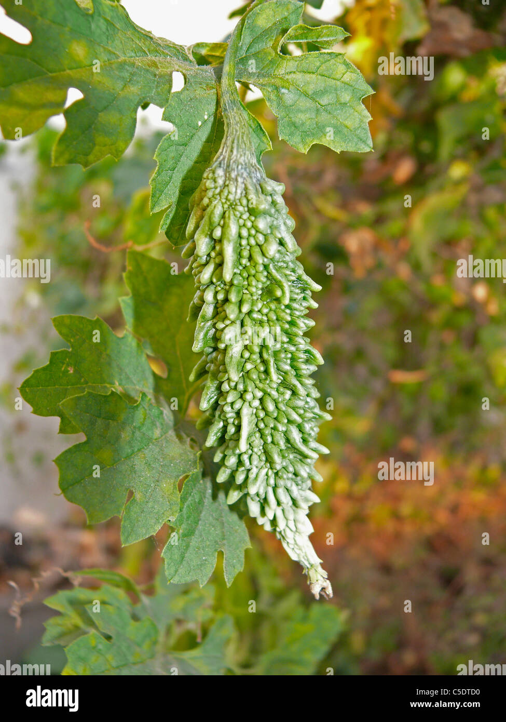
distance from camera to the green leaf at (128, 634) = 28.6 cm
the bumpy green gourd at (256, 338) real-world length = 14.8 cm
